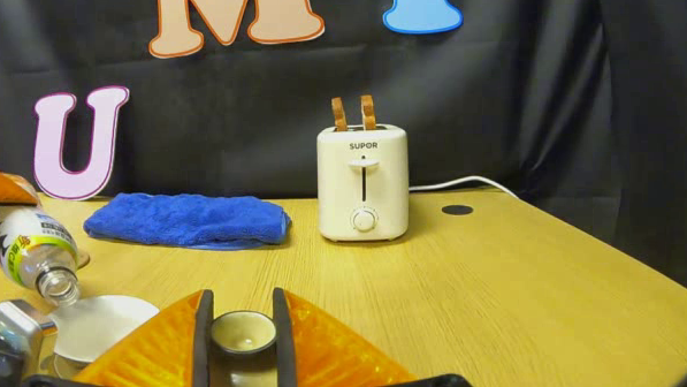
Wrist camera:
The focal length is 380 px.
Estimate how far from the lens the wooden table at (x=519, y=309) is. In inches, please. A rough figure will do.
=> Approximately 12 inches.
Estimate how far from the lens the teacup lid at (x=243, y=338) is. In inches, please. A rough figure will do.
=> Approximately 5 inches.
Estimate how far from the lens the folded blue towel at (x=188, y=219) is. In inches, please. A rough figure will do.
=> Approximately 22 inches.
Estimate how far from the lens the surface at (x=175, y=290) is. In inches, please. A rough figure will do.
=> Approximately 15 inches.
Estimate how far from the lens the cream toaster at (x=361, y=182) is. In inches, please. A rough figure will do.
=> Approximately 20 inches.
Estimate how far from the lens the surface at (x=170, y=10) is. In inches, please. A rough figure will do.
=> Approximately 27 inches.
